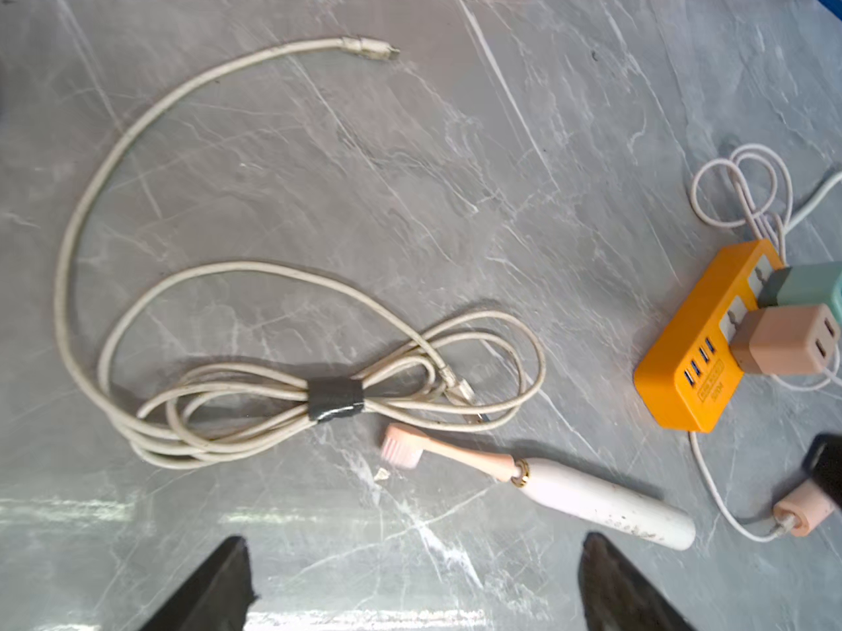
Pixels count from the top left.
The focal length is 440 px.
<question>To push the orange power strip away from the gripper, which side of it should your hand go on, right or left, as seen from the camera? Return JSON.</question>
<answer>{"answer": "left"}</answer>
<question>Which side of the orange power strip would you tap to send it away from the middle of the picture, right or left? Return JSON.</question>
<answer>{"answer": "left"}</answer>
